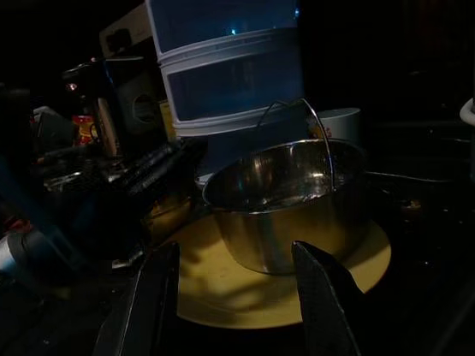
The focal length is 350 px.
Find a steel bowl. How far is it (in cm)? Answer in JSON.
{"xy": [273, 198], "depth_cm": 38.5}
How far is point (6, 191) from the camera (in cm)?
19.1
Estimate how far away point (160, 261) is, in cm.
9.0
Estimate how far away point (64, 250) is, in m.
0.207
